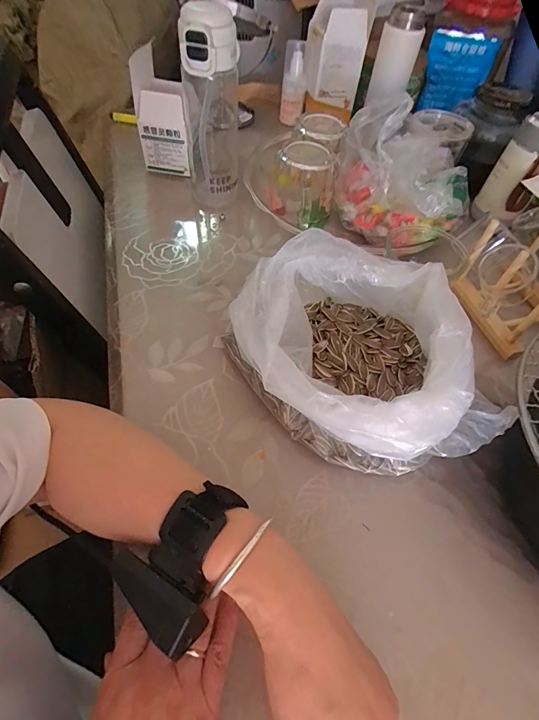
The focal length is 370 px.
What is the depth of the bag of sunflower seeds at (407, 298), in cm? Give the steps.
Opposite edges: (301, 232), (421, 467)
Real span: about 25.1 cm
Apparent span = sqrt((421 - 301)^2 + (467 - 232)^2) = 264 px
Distance from the camera = focal length * real span / apparent span = 370 * 25.1 / 264 = 35.2 cm
